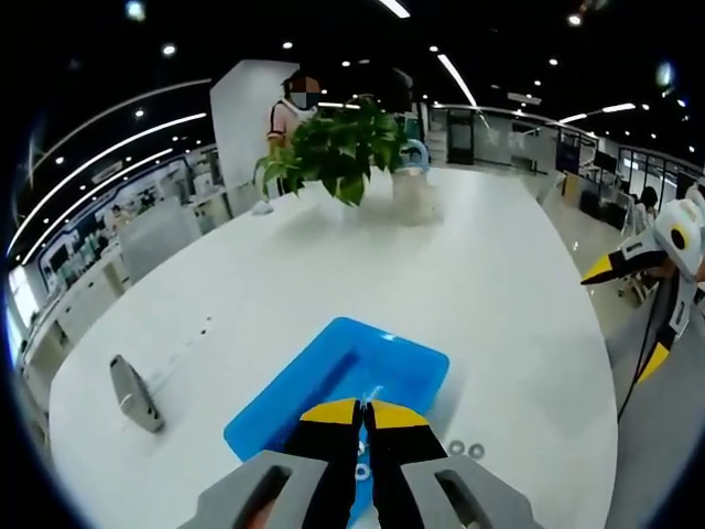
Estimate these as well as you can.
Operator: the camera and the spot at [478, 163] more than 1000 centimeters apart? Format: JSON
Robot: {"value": false}
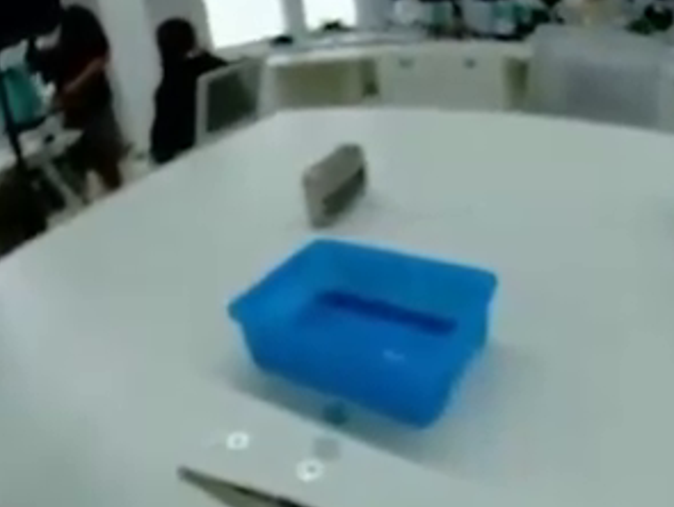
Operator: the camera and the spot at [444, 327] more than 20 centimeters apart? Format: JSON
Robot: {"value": true}
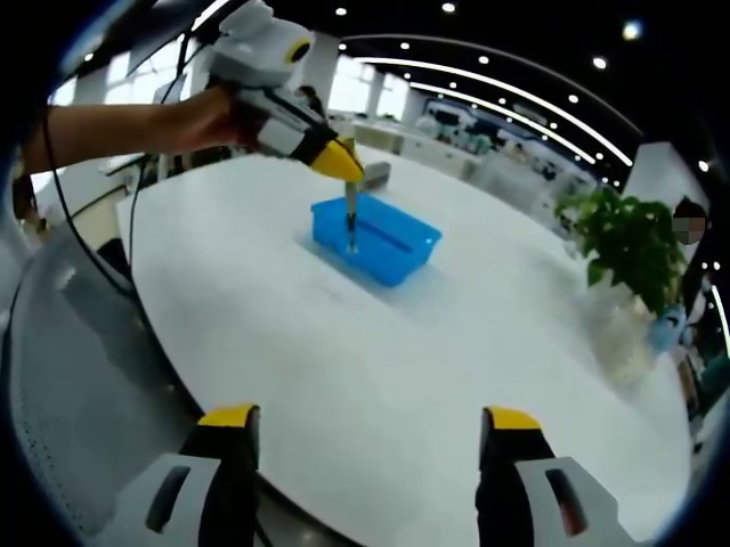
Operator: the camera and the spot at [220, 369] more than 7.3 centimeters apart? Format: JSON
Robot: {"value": true}
